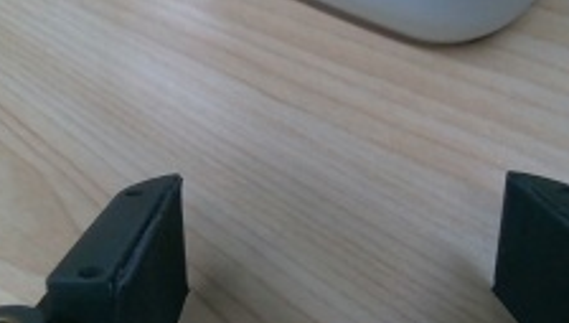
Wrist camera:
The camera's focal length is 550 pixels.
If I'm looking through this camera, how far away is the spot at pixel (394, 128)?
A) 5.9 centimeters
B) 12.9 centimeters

B)

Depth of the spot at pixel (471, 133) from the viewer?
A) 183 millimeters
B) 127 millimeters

B)

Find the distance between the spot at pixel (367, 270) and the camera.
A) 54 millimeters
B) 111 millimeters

B)

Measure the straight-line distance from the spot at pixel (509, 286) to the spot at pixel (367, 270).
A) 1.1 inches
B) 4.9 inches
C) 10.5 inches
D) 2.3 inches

A)

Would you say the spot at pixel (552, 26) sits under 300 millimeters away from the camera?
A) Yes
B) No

A)

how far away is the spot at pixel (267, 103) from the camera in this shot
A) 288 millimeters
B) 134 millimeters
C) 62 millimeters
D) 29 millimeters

B)

